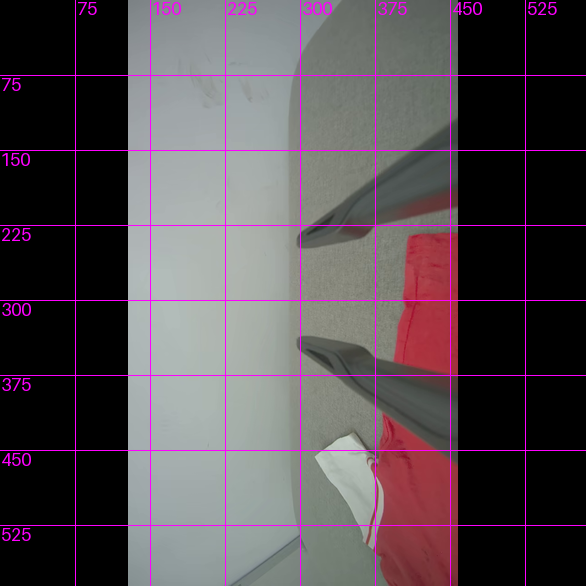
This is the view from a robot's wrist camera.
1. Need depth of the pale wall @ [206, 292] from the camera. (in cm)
52.6
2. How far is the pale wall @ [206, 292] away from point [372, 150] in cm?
43.2
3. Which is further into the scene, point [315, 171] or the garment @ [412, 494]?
point [315, 171]
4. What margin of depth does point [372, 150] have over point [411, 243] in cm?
3.6
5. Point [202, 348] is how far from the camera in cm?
54.0
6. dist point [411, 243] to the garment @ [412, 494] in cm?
27.4
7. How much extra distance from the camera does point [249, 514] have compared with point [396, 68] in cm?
48.3
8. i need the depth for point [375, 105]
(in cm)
24.5
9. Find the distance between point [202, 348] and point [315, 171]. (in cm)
45.3
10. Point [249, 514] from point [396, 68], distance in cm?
110.1
